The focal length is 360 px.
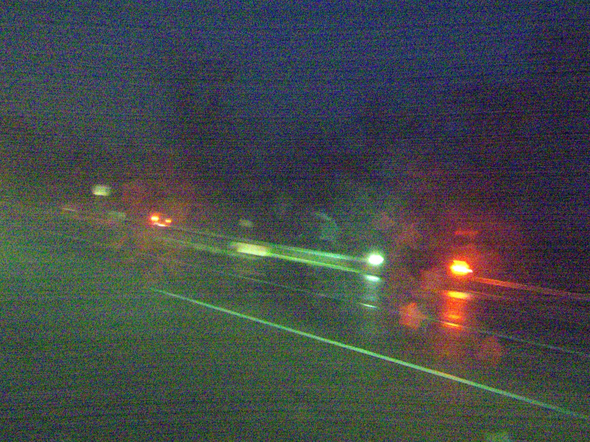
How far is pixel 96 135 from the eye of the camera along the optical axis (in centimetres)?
2597

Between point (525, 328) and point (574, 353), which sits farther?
point (525, 328)

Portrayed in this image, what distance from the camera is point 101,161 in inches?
1042

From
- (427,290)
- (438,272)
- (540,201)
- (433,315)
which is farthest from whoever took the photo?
(438,272)

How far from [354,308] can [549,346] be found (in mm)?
3798

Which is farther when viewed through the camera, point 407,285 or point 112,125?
point 112,125

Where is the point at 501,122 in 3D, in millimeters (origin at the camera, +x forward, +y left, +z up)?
(1516, -829, 384)

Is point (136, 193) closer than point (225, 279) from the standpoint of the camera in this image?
No

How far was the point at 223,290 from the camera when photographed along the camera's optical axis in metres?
8.25

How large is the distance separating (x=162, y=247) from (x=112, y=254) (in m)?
5.47

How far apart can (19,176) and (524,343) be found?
121ft

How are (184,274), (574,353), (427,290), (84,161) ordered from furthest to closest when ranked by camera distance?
1. (84,161)
2. (427,290)
3. (184,274)
4. (574,353)

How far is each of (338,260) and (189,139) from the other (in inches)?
1276

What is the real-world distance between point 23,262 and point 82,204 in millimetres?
20147

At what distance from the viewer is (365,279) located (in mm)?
15286

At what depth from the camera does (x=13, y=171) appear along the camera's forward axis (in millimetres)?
30081

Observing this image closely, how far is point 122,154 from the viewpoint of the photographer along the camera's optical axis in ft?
88.7

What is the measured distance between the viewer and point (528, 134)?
155 cm

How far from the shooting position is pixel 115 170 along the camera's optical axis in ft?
88.2

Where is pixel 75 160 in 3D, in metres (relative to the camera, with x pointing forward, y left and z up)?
(25.54, 15.74, 4.16)

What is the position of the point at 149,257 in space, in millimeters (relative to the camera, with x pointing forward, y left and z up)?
(12623, 5147, -1255)

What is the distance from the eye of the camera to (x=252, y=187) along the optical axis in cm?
3733

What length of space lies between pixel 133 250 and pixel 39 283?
6.96m
